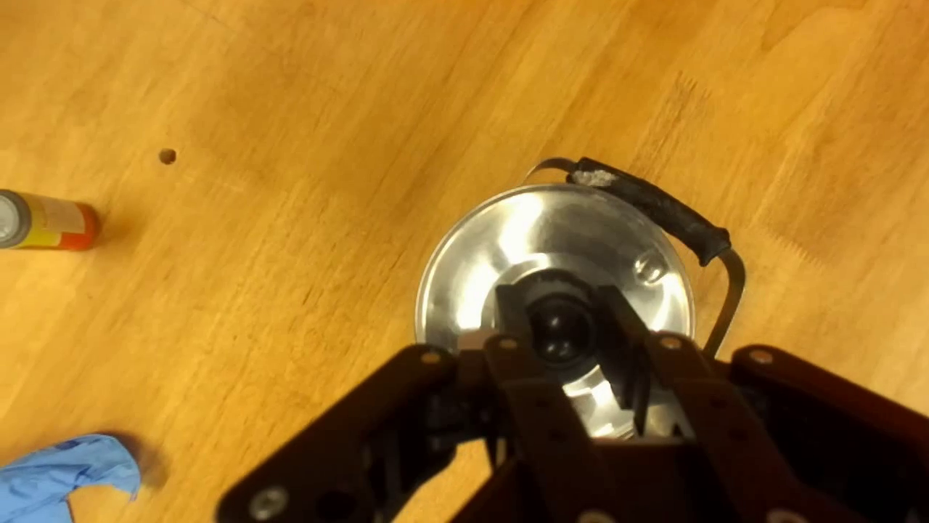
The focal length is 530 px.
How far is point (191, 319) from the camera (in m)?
0.302
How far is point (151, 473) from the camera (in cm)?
30.4
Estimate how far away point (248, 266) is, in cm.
30.1
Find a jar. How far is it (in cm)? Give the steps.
Pixel: (46, 220)
Edges: (49, 250), (50, 197)
Span in pixels = sqrt((50 - 49)^2 + (250 - 197)^2) = 53 px
Physical span ≈ 2.6 cm
Depth = focal length * physical span / span in pixels = 530 * 2.6 / 53 = 26.0 cm
